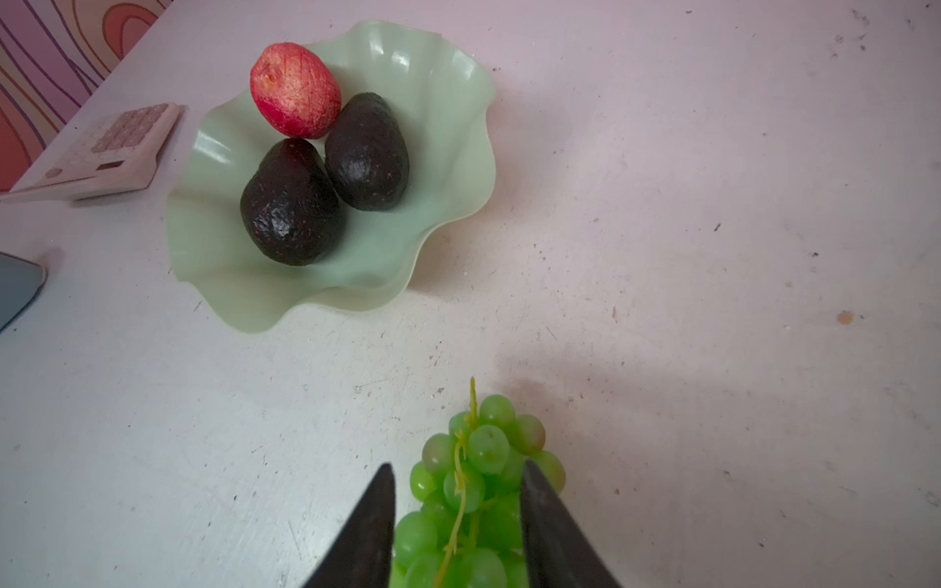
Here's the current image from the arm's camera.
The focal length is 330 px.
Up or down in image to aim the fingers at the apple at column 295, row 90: up
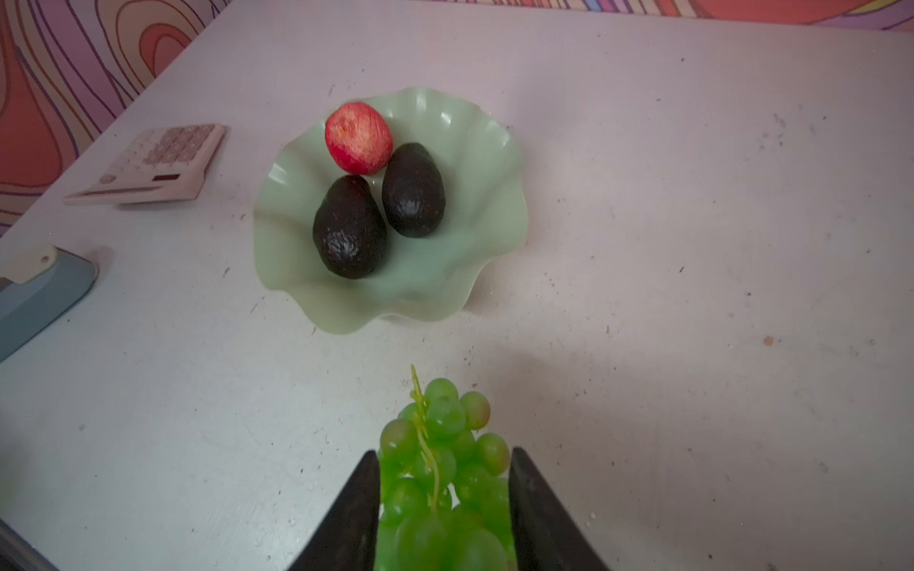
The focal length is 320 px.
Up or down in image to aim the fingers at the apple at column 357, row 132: up
